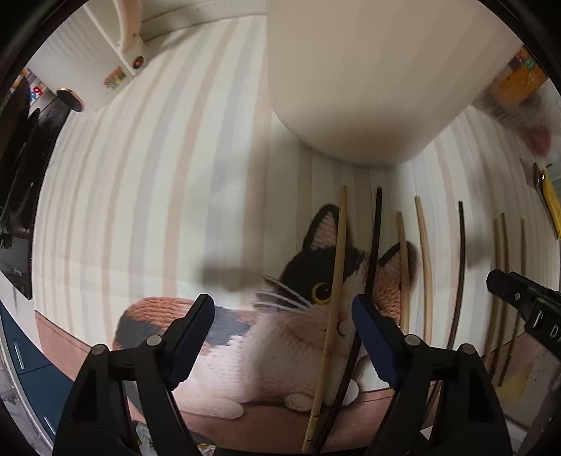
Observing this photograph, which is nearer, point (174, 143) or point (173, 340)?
point (173, 340)

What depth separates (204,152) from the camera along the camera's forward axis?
155 mm

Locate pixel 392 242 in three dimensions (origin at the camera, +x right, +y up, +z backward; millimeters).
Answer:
(83, -4, -143)

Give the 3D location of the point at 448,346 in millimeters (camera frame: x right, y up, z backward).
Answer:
(152, -98, -130)

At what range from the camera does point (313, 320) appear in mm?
137

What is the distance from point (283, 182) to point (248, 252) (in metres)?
0.056

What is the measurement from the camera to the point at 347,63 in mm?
68

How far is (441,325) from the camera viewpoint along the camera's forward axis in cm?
13.4

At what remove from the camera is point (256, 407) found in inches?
5.04

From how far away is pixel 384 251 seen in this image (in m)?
0.142

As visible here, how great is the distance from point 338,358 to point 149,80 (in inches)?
13.55

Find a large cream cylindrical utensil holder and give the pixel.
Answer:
(368,77)

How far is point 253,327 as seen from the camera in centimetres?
13.7

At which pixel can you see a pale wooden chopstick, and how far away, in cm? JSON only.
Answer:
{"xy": [333, 291], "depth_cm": 13.8}

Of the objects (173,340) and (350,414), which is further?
(350,414)

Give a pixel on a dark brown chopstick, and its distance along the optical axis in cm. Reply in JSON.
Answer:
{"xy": [372, 253], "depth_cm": 14.3}

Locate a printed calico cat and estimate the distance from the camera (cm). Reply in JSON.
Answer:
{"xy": [316, 316], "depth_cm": 13.7}

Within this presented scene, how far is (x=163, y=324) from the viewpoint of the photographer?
0.454ft

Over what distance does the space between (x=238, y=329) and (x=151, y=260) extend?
85 mm

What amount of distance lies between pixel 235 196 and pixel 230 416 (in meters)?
0.177
